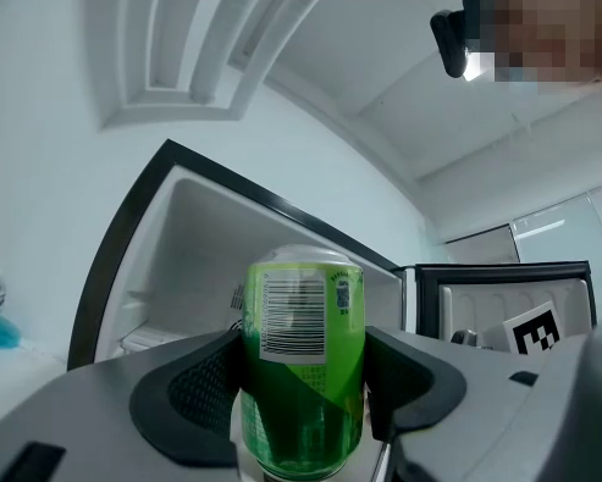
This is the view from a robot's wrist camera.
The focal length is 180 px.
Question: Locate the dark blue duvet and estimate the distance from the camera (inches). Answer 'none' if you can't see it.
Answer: none

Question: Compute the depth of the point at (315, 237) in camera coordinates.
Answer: 8.5 in

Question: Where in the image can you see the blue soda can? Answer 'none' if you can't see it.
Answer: none

